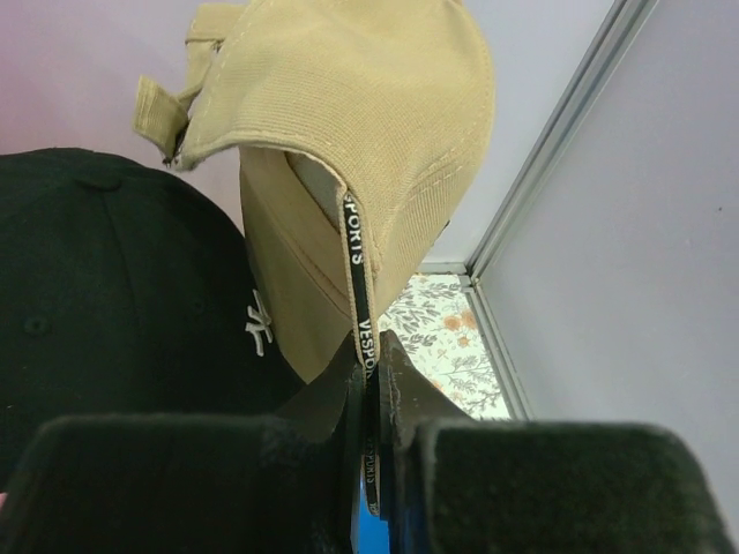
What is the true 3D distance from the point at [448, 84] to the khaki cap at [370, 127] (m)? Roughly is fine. Approximately 0.04 metres
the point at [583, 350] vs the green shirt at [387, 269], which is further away Not in frame
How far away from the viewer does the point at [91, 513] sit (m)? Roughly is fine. Approximately 0.03 metres
